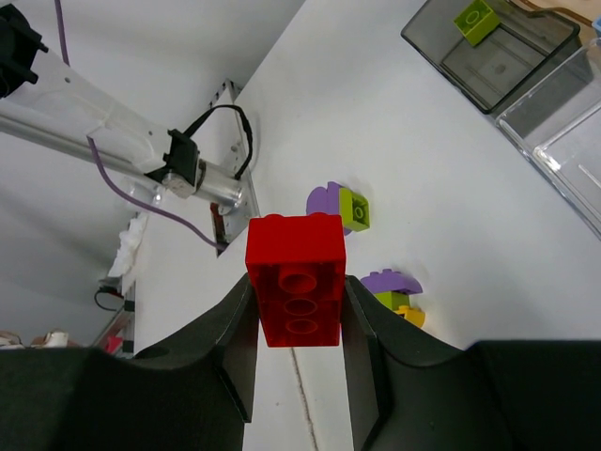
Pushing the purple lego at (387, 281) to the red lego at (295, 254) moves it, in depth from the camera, closer
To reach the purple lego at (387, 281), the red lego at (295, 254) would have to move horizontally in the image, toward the right.
